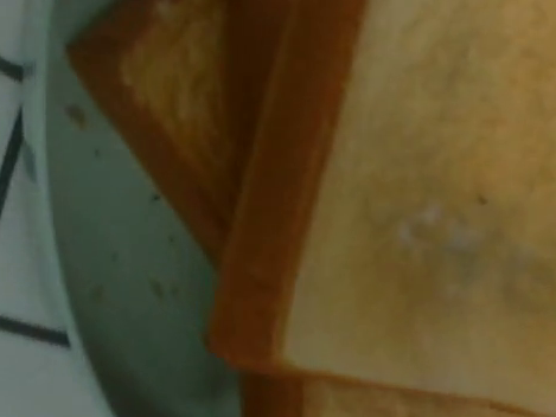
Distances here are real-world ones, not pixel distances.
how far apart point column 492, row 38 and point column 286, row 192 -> around 4.1 centimeters
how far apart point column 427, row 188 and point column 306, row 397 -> around 4.1 centimeters
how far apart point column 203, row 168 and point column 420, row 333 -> around 4.3 centimeters
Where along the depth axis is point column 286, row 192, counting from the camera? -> around 15.4 centimeters
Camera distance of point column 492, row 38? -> around 16.8 centimeters
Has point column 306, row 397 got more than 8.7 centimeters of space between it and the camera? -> yep
